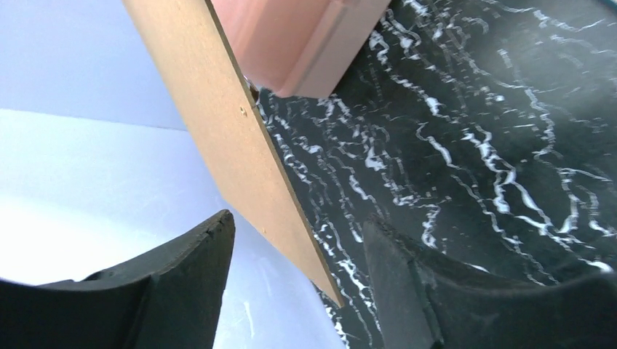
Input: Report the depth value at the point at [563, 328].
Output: I'd estimate 4.1 cm.
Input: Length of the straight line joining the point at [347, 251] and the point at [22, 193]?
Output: The distance is about 51.3 cm.
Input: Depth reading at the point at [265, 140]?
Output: 14.2 cm from the camera.
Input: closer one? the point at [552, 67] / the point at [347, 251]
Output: The closer one is the point at [552, 67].
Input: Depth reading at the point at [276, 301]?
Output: The depth is 55.9 cm.
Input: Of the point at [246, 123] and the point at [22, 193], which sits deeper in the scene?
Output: I think the point at [22, 193].
